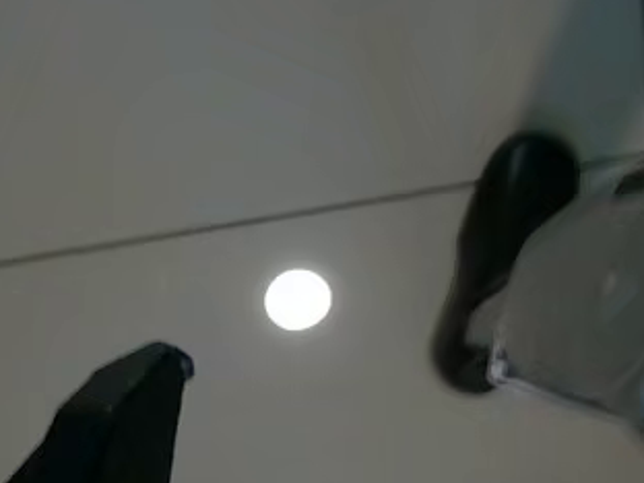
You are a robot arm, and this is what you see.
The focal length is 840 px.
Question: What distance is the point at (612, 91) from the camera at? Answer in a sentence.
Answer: The camera is separated from the point at (612, 91) by 57.6 centimeters.

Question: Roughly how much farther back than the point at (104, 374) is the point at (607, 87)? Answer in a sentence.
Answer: The difference in camera distance, the point at (607, 87) minus the point at (104, 374), is 48.0 centimeters.

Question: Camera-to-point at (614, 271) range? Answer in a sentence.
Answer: The camera is separated from the point at (614, 271) by 26.7 centimeters.

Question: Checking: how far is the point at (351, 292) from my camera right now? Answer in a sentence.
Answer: The point at (351, 292) appears at a camera distance of 62.0 centimeters.

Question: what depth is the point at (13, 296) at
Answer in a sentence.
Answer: Relative to the camera, the point at (13, 296) sits at a depth of 63.8 centimeters.

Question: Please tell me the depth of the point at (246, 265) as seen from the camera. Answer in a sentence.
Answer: Seen from the camera, the point at (246, 265) lies at a depth of 62.3 centimeters.

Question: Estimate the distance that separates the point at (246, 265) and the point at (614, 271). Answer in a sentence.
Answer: From the point at (246, 265) to the point at (614, 271) it is 38.7 centimeters.

